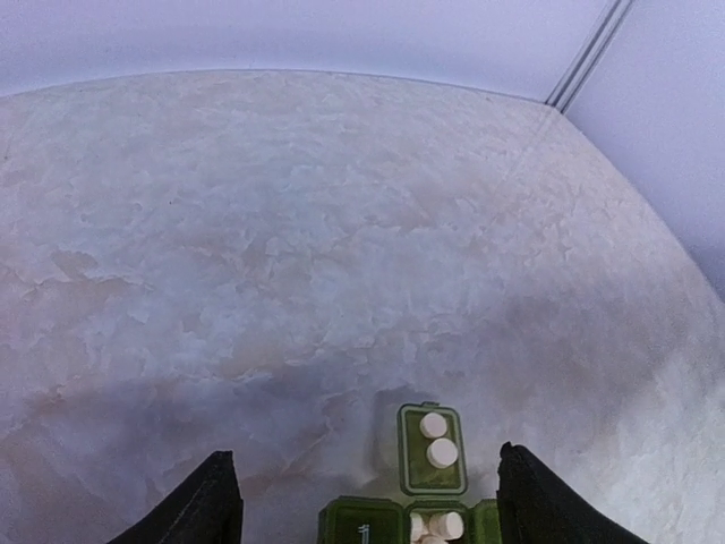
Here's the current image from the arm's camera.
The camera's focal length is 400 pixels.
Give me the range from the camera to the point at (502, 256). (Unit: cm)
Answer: 27.4 cm
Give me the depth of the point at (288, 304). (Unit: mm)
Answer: 195 mm
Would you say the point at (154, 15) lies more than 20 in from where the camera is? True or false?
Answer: false
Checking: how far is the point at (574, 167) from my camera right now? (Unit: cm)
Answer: 44.4 cm
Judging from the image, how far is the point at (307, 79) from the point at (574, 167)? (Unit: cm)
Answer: 33.7 cm
